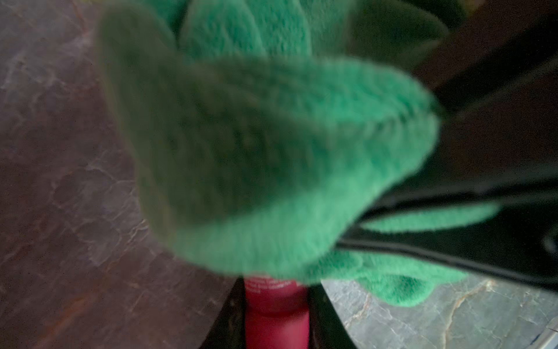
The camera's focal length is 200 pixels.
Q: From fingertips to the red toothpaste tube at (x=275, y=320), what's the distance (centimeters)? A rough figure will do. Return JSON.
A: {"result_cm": 2}
